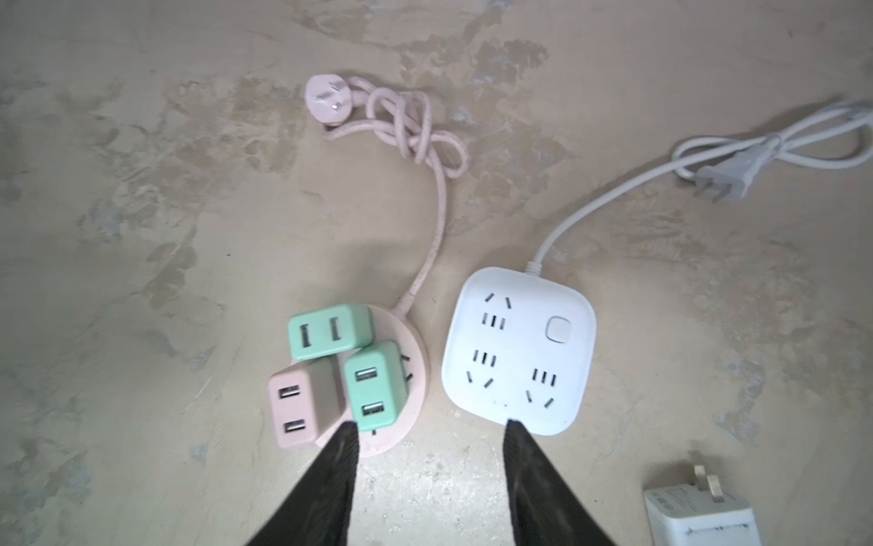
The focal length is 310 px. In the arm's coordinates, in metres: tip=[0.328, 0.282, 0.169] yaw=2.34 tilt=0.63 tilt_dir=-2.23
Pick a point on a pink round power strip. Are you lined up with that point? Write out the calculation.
Pink round power strip: at (418, 378)
Going straight down, the gripper lands at: (445, 374)
Gap right in the picture ≈ -0.019 m
Gap up in the picture ≈ -0.002 m
Picture right, in the arm's axes = (cos(yaw), sin(yaw)) = (cos(2.34), sin(2.34)) = (-0.696, 0.718)
Picture up, in the arm's axes = (-sin(yaw), cos(yaw)) = (-0.718, -0.696)
Move = gap right × picture right + gap up × picture up = -0.019 × (-0.696, 0.718) + (-0.002) × (-0.718, -0.696) = (0.015, -0.012) m
Target = tip + move = (0.328, 0.282) + (0.015, -0.012) = (0.343, 0.270) m
Distance to move = √(0.015² + (-0.012)²) = 0.019 m
Lined up (within 0.02 m)? 0.019 < 0.02, so yes
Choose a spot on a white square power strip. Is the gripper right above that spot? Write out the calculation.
White square power strip: at (519, 349)
Going straight down, the gripper lands at: (445, 374)
Gap right in the picture ≈ 0.051 m
Gap up in the picture ≈ 0.016 m
Picture right, in the arm's axes = (cos(yaw), sin(yaw)) = (cos(2.34), sin(2.34)) = (-0.696, 0.718)
Picture up, in the arm's axes = (-sin(yaw), cos(yaw)) = (-0.718, -0.696)
Move = gap right × picture right + gap up × picture up = 0.051 × (-0.696, 0.718) + 0.016 × (-0.718, -0.696) = (-0.047, 0.025) m
Target = tip + move = (0.328, 0.282) + (-0.047, 0.025) = (0.281, 0.307) m
Distance to move = √((-0.047)² + 0.025²) = 0.053 m
Lined up (within 0.02 m)? 0.053 ≥ 0.02, so no
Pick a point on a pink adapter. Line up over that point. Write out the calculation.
Pink adapter: at (303, 406)
Going straight down, the gripper lands at: (445, 374)
Gap right in the picture ≈ -0.079 m
Gap up in the picture ≈ -0.010 m
Picture right, in the arm's axes = (cos(yaw), sin(yaw)) = (cos(2.34), sin(2.34)) = (-0.696, 0.718)
Picture up, in the arm's axes = (-sin(yaw), cos(yaw)) = (-0.718, -0.696)
Move = gap right × picture right + gap up × picture up = -0.079 × (-0.696, 0.718) + (-0.010) × (-0.718, -0.696) = (0.062, -0.050) m
Target = tip + move = (0.328, 0.282) + (0.062, -0.050) = (0.390, 0.232) m
Distance to move = √(0.062² + (-0.050)²) = 0.080 m
Lined up before the move (within 0.02 m)? 0.080 ≥ 0.02, so no
